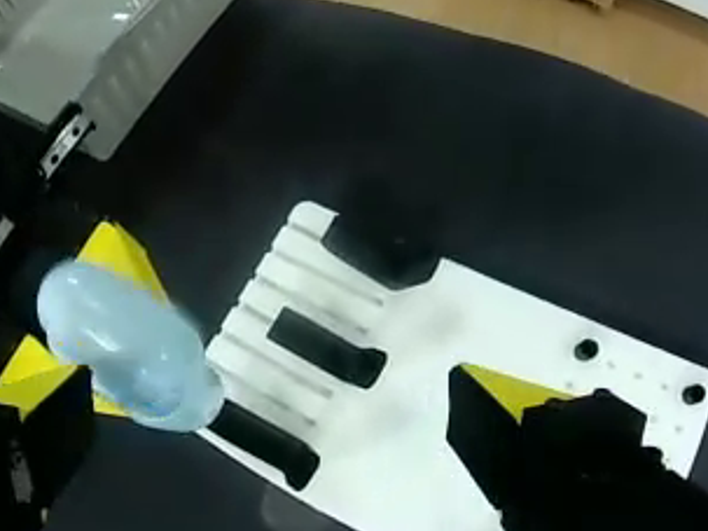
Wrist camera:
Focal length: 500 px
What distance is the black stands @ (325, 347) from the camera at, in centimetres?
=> ~25.6 cm
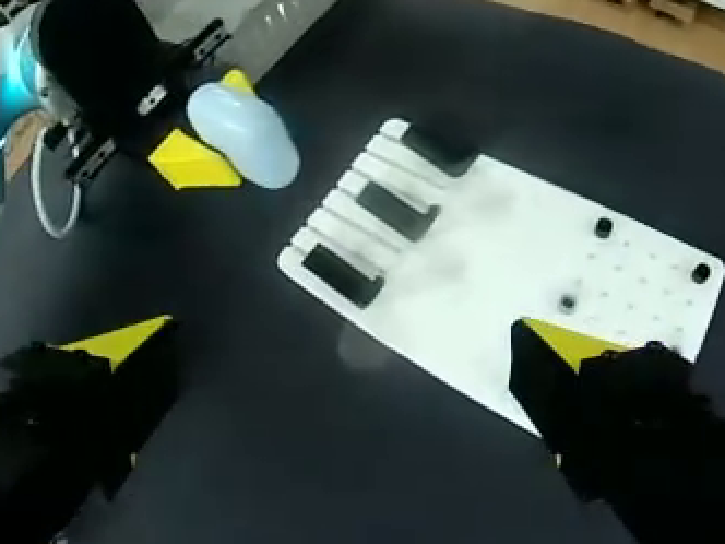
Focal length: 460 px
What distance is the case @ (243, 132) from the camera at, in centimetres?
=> ~17.5 cm
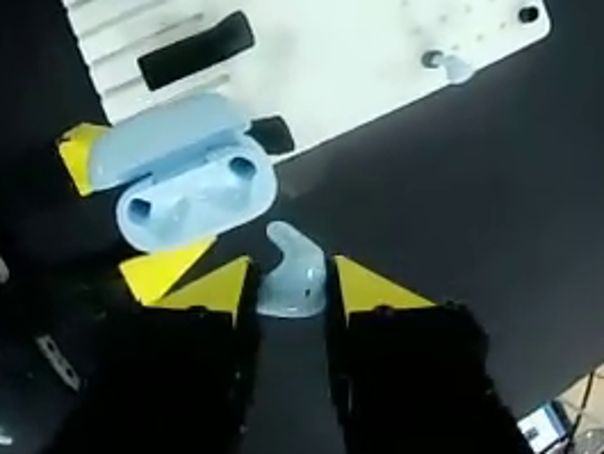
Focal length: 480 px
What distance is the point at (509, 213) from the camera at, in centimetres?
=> ~33.0 cm
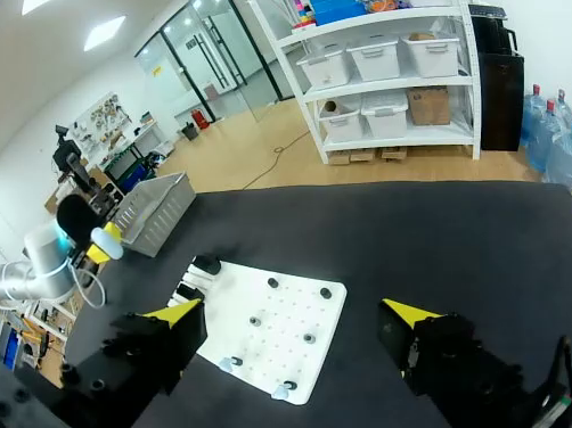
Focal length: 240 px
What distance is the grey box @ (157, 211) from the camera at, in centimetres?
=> ~52.8 cm
